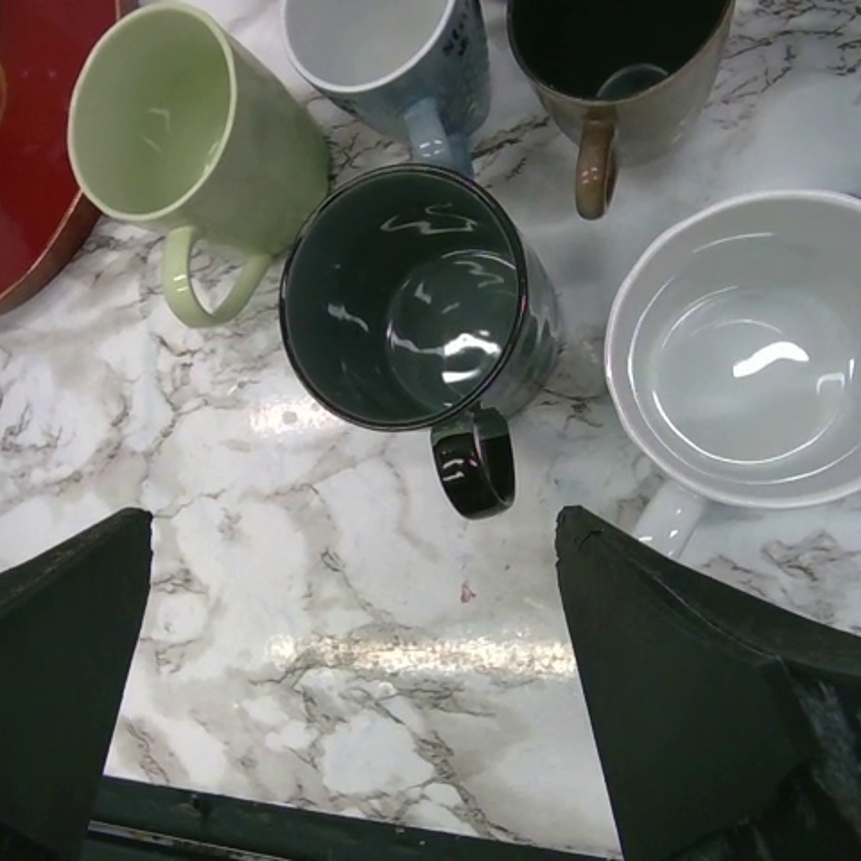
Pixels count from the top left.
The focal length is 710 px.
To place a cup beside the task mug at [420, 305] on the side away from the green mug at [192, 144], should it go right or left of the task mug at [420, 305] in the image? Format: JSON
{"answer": "right"}
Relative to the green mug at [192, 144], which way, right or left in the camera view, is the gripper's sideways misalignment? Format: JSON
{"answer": "right"}
